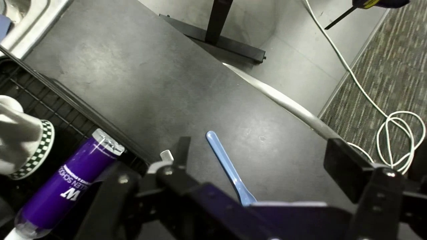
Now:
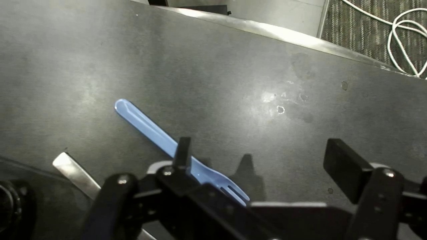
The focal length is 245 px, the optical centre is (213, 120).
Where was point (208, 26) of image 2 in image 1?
[276, 107]
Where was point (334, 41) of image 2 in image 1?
[338, 113]
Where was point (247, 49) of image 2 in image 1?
[293, 129]
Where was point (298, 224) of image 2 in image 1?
on the gripper
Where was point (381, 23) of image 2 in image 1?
[379, 113]
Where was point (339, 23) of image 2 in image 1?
[347, 100]
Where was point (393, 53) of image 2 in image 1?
[380, 140]
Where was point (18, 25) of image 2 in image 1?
[169, 64]
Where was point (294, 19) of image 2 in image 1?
[313, 83]
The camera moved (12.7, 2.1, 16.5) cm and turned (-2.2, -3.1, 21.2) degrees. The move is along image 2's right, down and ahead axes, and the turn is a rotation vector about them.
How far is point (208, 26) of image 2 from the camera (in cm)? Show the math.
Match in image 1: (276, 107)
Lens distortion: small
With the camera's turn undone = (276, 107) rotated by (2.2, 3.1, -21.2) degrees = (279, 73)
Disparity in x = 279 - 208 = 71 px
Pixels from centre = 279 - 213 = 66 px
Depth = (focal length * move right - pixels from centre * move ahead) / disparity = (245 * 12.7 - 66 * 16.5) / 71 = (3111.5 - 1089) / 71 = 2022.5 / 71 = 28.5 cm
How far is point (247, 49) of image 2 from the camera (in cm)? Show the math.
Match in image 1: (293, 129)
Lens distortion: small
With the camera's turn undone = (293, 129) rotated by (2.2, 3.1, -21.2) degrees = (304, 87)
Disparity in x = 304 - 247 = 57 px
Pixels from centre = 304 - 213 = 91 px
Depth = (focal length * move right - pixels from centre * move ahead) / disparity = (245 * 12.7 - 91 * 16.5) / 57 = (3111.5 - 1501.5) / 57 = 1610 / 57 = 28.2 cm
